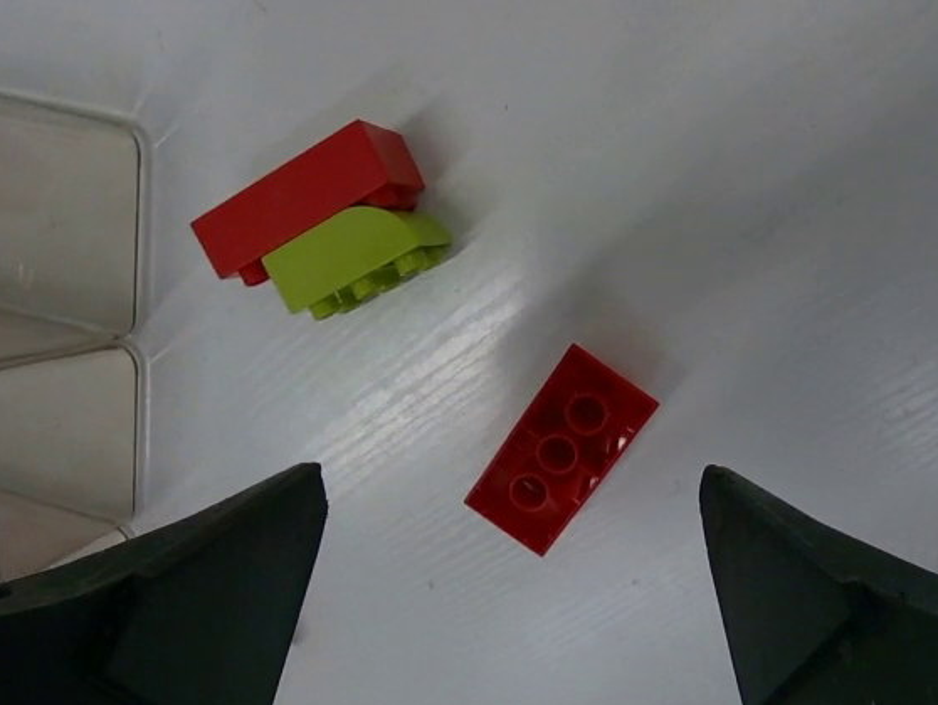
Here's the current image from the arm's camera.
max dimension of the yellow-green lego located at (365, 251): 2.0 in
max dimension of the red lego located at (585, 413): 2.4 in
the red lego located at (585, 413) width (real): 1.2 in
the yellow-green lego located at (365, 251)_width: 1.0 in
measured depth of the yellow-green lego located at (365, 251): 7.4 in
the red lego located at (585, 413) camera distance: 7.8 in
